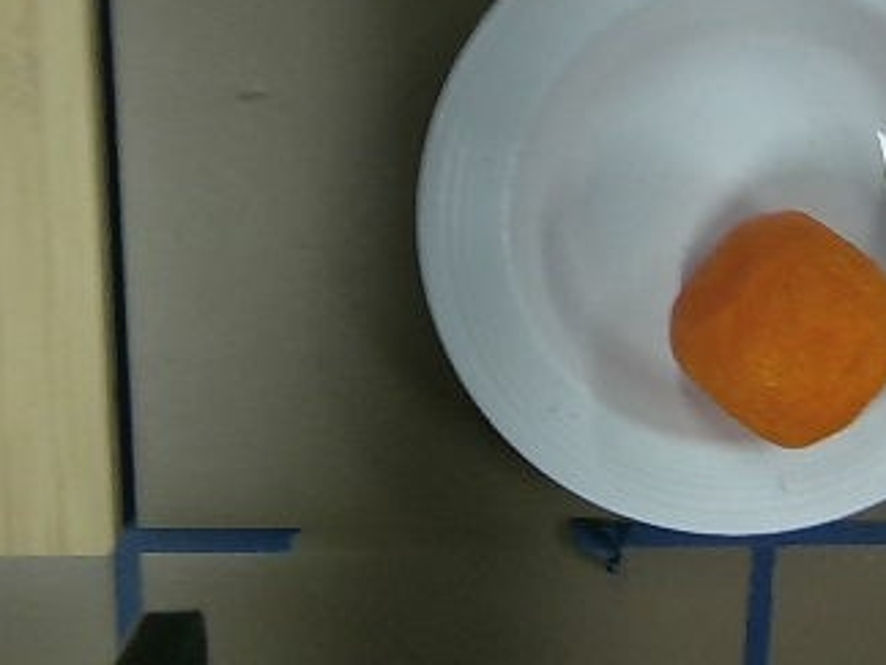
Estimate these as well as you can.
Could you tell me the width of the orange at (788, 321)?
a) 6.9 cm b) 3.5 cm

a) 6.9 cm

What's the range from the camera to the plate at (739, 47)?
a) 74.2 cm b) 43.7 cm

b) 43.7 cm

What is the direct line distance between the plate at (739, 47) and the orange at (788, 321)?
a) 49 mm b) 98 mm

b) 98 mm

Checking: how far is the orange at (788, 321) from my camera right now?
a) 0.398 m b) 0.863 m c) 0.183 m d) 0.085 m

a) 0.398 m

